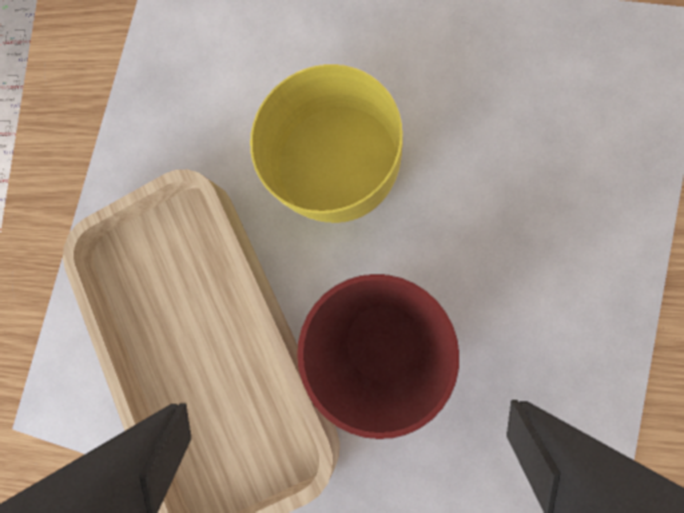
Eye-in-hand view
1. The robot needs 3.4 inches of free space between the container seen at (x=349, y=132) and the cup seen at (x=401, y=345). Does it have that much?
No.
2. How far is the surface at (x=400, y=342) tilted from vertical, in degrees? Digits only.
90
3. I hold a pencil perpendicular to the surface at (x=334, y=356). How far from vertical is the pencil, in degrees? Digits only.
81
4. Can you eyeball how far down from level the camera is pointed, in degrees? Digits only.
79
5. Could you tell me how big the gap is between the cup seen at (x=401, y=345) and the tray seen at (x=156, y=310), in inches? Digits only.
0.9
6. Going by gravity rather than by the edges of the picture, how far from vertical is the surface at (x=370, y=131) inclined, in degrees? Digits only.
90
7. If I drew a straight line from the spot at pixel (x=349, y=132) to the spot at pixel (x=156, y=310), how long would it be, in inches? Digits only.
7.2
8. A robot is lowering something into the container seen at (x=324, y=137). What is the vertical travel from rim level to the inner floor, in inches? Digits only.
1.8
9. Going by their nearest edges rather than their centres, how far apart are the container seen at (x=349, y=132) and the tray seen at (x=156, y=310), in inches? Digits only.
1.3
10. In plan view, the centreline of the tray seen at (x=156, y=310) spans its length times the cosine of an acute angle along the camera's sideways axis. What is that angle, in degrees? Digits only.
64
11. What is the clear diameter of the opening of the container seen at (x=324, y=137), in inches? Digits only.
3.5
